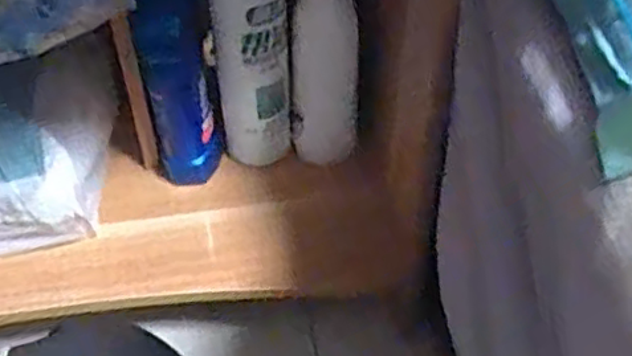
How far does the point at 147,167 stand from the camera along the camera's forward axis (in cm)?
83.7

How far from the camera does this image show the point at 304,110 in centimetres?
81.3

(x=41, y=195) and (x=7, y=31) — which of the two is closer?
(x=7, y=31)

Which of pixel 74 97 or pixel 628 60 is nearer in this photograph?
pixel 628 60

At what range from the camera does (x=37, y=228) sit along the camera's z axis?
74.6cm

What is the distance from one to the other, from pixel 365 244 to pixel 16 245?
0.356 m

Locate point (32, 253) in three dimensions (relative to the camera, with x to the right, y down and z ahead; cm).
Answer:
(-29.4, 7.9, 77.5)

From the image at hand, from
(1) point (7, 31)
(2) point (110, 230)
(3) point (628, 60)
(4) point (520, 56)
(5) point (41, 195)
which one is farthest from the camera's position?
(2) point (110, 230)

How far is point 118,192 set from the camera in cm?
82.2

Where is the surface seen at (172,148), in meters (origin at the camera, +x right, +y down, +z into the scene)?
(-0.157, -0.031, 0.827)

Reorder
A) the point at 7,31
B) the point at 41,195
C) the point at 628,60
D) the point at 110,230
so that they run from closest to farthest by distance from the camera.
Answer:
the point at 628,60 < the point at 7,31 < the point at 41,195 < the point at 110,230

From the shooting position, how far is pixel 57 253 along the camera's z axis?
78.3 cm

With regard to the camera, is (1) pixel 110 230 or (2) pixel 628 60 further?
(1) pixel 110 230

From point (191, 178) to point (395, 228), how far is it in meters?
0.247

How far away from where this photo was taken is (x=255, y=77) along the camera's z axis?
0.773 m

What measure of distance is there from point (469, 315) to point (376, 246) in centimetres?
17.1

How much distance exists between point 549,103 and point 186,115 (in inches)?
18.45

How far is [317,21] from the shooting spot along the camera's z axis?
2.504 feet

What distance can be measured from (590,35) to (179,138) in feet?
1.676

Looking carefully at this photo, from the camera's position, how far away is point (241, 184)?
2.744ft

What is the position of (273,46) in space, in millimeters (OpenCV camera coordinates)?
(-42, -129, 751)

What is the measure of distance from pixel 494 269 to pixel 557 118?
166 millimetres

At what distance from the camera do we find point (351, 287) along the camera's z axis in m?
0.734
